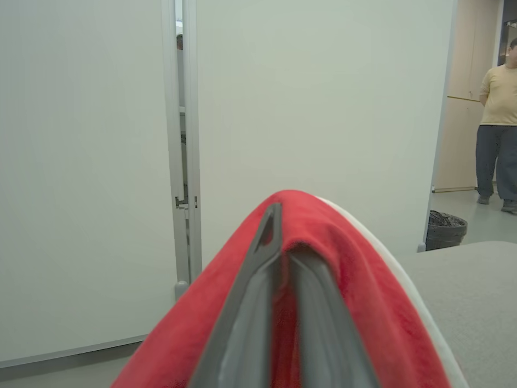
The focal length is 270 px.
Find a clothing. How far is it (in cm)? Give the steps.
Pixel: (510, 84)
Edge pixels: (510, 125), (512, 69)
Apparent span = √((512 − 510)² + (125 − 69)²) = 56 px
Actual span ≈ 47.9 cm
Depth = focal length × actual span ÷ apparent span = 270 × 47.9 ÷ 56 = 230.9 cm
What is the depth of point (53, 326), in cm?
71.6
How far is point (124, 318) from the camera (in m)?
0.783
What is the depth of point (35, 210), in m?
0.658
